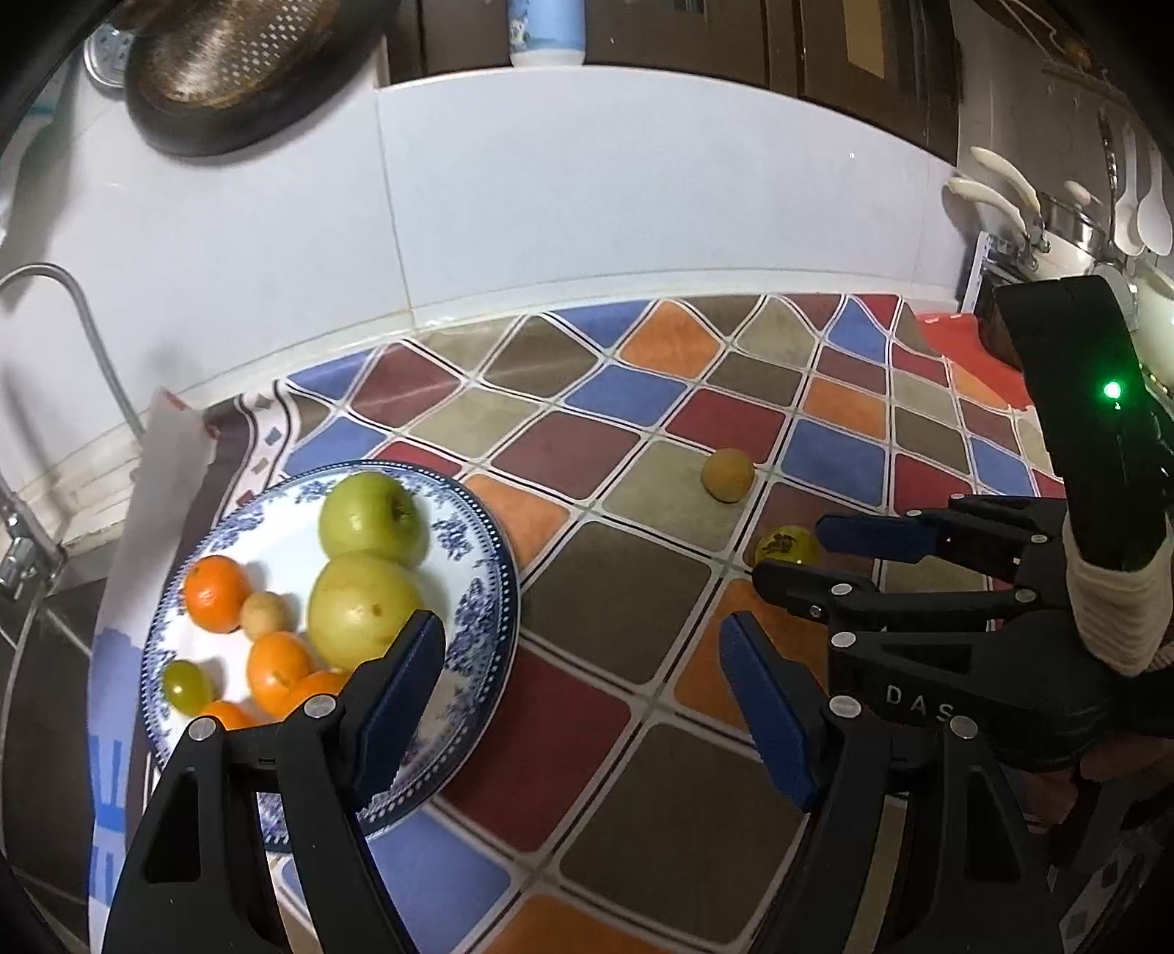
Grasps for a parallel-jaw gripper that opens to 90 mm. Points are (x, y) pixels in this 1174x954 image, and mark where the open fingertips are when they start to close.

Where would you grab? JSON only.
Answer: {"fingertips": [[677, 481], [770, 492]]}

